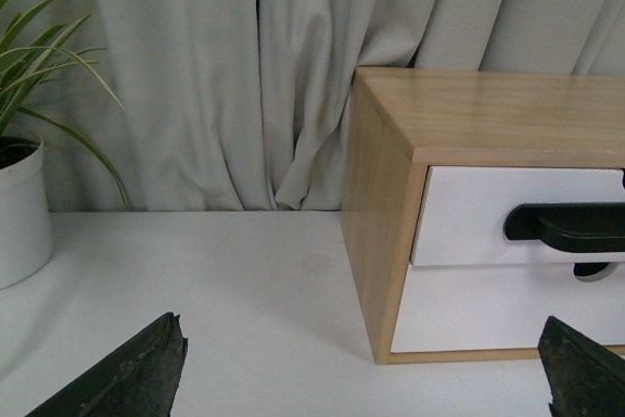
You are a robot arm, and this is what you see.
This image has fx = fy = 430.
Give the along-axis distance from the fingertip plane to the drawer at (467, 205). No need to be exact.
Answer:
~196 millimeters
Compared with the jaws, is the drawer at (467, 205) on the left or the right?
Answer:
right
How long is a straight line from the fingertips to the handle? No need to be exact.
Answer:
~255 millimeters
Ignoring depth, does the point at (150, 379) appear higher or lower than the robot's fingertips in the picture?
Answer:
lower
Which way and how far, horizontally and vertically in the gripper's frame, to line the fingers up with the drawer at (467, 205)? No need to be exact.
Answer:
right 94 millimeters and down 57 millimeters
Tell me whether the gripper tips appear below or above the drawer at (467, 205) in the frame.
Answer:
below
